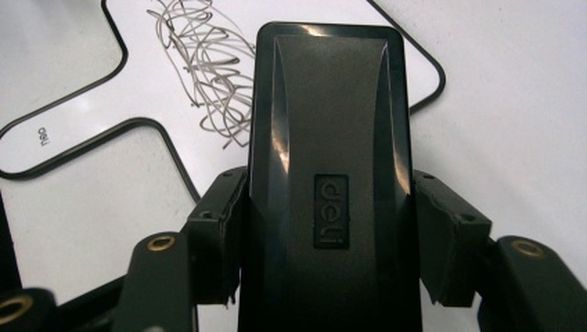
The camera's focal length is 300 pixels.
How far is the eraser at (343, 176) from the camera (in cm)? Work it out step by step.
True span ≈ 4.1 cm
Edge pixels: (249, 176), (410, 176)
Span in pixels = 410 − 249 = 161 px
Depth = focal length × true span ÷ span in pixels = 300 × 4.1 ÷ 161 = 7.6 cm
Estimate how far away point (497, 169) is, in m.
0.158
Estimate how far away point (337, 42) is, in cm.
8.5
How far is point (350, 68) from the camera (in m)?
0.083
